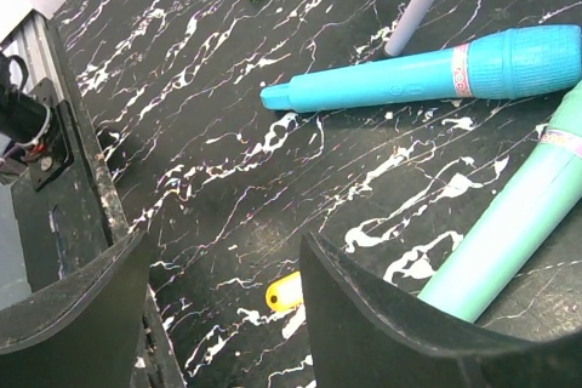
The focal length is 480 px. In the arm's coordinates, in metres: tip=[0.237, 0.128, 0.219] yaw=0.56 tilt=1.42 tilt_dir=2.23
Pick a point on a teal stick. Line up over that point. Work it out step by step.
Teal stick: pixel (574, 154)
Where the gripper would land: (399, 350)
Offset right in the picture ~ 0.120 m
Offset up in the picture ~ 0.084 m
Picture right, in the arm's axes = (cos(yaw), sin(yaw)) = (cos(0.56), sin(0.56)) = (0.847, 0.531)
Picture up, in the arm's axes = (-sin(yaw), cos(yaw)) = (-0.531, 0.847)
Move = offset right * picture right + offset up * picture up = 0.120 * (0.847, 0.531) + 0.084 * (-0.531, 0.847) = (0.057, 0.135) m
Goal = tip + move = (0.237, 0.128) + (0.057, 0.135) = (0.294, 0.263) m
Length of the move = sqrt(0.057**2 + 0.135**2) = 0.147 m
Lined up before moving (within 0.02 m)? 0.147 >= 0.02, so no
